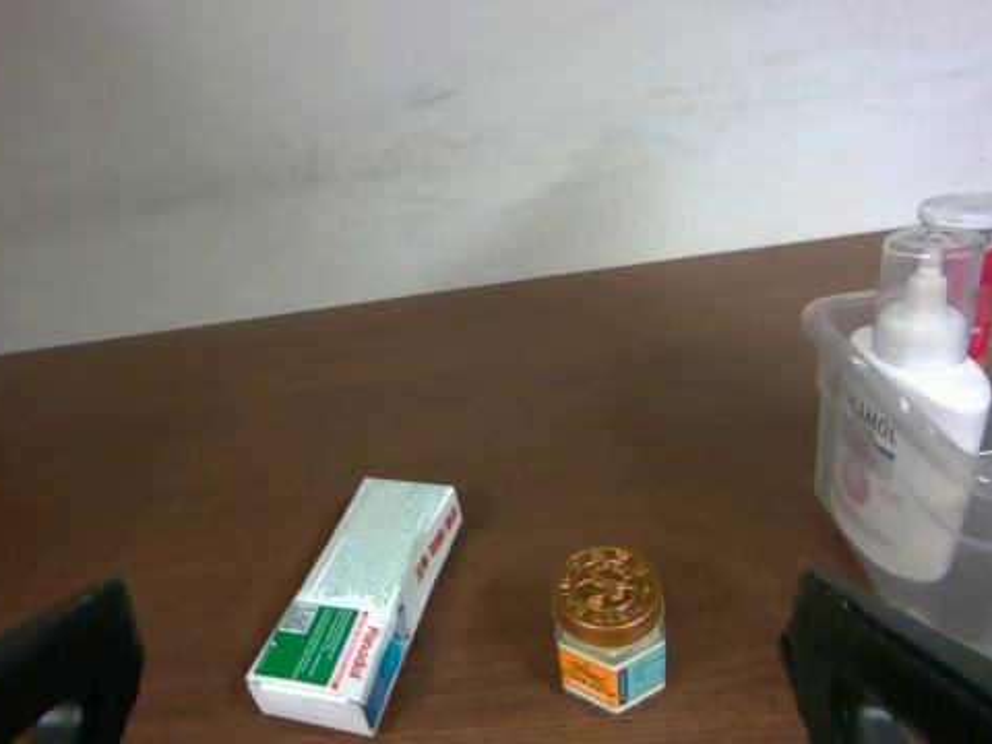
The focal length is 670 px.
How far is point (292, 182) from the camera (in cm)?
58.5
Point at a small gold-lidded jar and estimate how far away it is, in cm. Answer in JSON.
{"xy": [606, 587], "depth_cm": 24.1}
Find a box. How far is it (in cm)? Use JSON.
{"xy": [323, 674], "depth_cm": 25.1}
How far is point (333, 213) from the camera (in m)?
0.597
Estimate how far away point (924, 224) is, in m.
0.257
